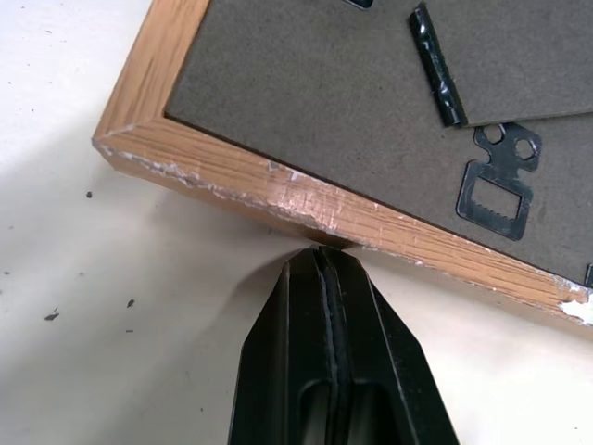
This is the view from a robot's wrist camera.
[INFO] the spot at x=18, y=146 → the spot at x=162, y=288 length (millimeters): 51
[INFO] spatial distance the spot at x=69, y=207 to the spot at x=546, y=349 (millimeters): 162
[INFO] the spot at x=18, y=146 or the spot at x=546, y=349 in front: spot at x=18, y=146
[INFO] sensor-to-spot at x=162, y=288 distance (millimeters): 95
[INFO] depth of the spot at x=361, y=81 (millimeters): 83
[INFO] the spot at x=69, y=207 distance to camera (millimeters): 93
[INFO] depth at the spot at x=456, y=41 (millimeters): 91
